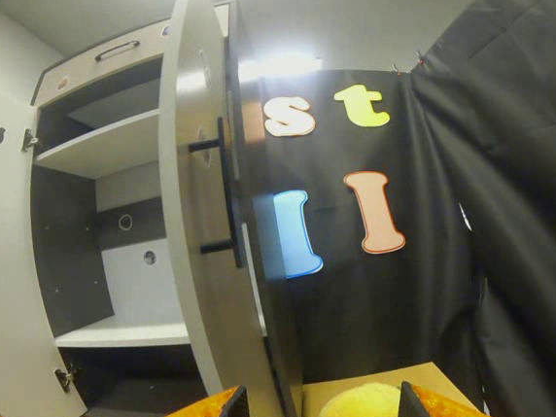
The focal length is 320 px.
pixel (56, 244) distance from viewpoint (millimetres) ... 628
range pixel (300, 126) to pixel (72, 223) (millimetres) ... 848
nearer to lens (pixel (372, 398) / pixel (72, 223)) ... pixel (372, 398)
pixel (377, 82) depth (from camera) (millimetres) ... 1261
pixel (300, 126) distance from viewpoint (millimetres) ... 1124
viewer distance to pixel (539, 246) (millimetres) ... 605
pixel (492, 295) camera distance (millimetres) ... 817
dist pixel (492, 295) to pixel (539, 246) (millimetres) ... 313
